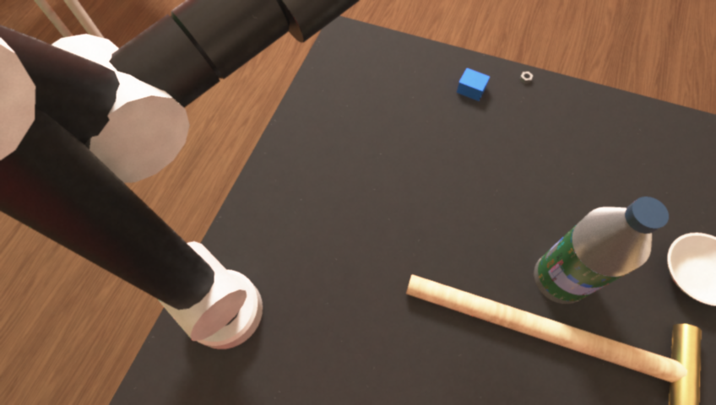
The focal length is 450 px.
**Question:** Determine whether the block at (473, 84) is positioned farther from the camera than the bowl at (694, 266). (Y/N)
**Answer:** Y

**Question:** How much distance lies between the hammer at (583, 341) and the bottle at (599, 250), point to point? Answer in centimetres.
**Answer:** 14.4 cm

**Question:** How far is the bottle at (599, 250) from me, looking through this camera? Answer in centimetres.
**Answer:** 43.0 cm

